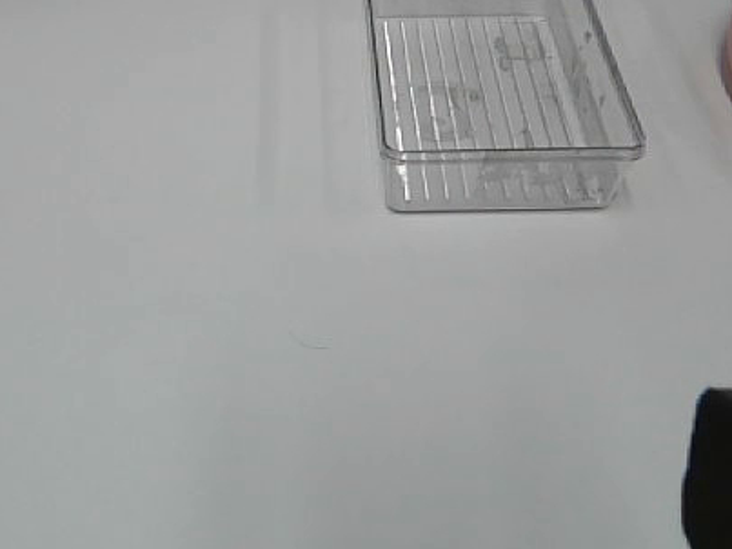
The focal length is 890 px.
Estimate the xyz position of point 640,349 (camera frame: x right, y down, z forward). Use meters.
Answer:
(0.129, 0.035, 0.432)

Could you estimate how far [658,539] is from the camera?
374 mm

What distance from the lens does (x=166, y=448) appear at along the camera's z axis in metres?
0.386

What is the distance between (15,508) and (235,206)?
185 mm

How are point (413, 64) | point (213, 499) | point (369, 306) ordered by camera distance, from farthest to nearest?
point (413, 64) → point (369, 306) → point (213, 499)

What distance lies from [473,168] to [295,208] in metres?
0.097

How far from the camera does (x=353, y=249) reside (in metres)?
0.461

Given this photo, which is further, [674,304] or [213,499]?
[674,304]

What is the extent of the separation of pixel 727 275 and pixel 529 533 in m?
0.181

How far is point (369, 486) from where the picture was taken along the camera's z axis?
1.249 feet

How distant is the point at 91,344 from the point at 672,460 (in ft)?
0.864

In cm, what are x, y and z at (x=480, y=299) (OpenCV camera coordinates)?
(5.6, 1.2, 44.5)

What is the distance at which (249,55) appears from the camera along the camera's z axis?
1.816ft

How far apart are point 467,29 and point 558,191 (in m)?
0.158

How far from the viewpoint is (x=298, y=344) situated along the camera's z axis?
0.423 meters

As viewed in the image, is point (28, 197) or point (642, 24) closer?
point (28, 197)

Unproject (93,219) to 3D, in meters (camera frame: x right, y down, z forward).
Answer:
(-0.143, -0.029, 0.464)

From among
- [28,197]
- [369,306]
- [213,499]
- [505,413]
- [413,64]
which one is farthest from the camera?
[413,64]

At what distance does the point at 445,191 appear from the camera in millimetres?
473

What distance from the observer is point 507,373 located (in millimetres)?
419

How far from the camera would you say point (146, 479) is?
377 mm

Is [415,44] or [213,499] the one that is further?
[415,44]
